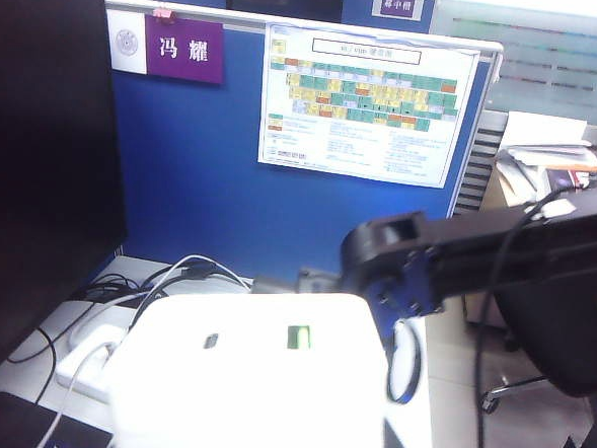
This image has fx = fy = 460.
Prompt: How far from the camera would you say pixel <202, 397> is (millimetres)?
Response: Maybe 66mm.

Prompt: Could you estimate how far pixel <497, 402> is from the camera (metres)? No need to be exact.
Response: The camera is 1.59m from pixel <497, 402>.

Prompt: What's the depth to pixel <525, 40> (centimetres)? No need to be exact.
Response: Estimated at 175cm.

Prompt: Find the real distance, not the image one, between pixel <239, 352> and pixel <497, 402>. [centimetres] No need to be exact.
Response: About 178cm.

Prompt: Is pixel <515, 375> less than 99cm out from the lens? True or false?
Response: false

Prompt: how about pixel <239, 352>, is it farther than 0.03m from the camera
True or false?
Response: true

